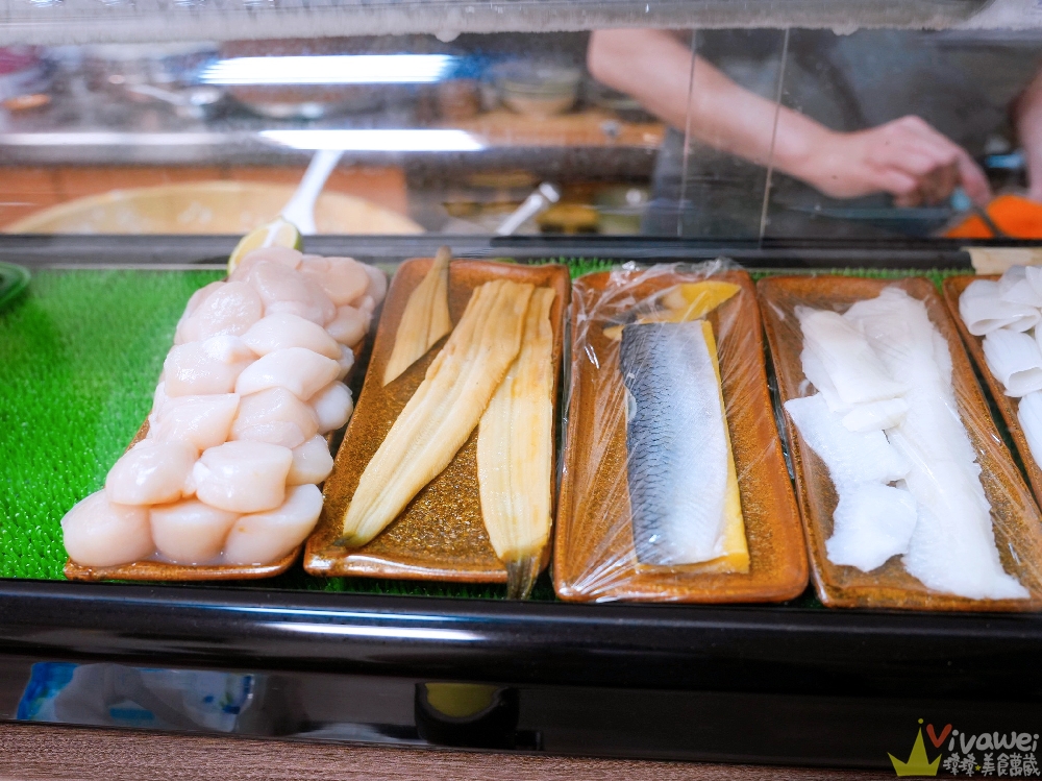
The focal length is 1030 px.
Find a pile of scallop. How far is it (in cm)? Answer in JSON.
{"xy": [237, 419], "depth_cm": 56.6}
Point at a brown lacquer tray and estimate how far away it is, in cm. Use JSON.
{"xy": [606, 458], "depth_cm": 59.0}
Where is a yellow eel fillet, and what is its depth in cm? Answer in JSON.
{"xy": [521, 453], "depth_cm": 58.8}
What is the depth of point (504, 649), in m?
0.478
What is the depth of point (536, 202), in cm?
83.8
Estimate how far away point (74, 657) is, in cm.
49.2
